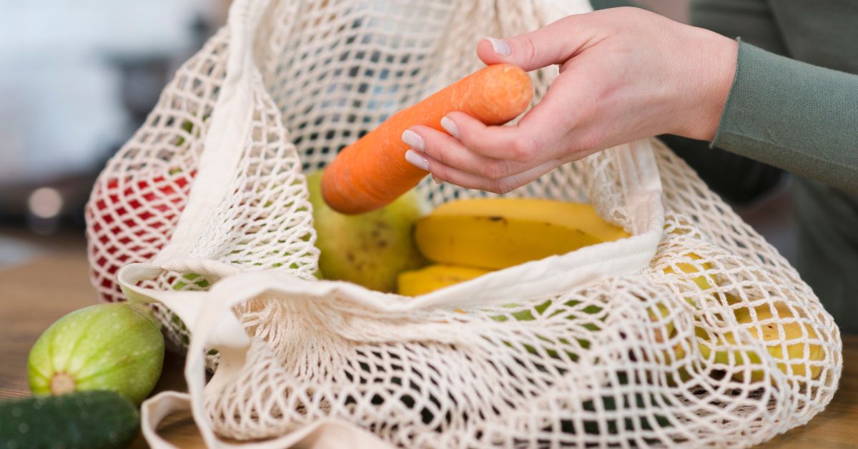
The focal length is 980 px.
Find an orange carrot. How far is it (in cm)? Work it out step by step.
Location: (387, 149)
Opposite edges: (325, 199), (523, 71)
Apparent size = sqrt((523 - 325)^2 + (199 - 71)^2) = 236 px
Physical size ≈ 10.9 cm
Depth = focal length * physical size / apparent size = 980 * 10.9 / 236 = 45.3 cm
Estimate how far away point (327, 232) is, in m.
0.53
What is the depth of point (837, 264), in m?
0.66
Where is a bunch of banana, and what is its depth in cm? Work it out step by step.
Location: (499, 237)
Opposite edges: (400, 274), (621, 229)
Apparent size = sqrt((621 - 400)^2 + (274 - 229)^2) = 226 px
Physical size ≈ 11.9 cm
Depth = focal length * physical size / apparent size = 980 * 11.9 / 226 = 51.6 cm
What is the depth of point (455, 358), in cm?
36.4
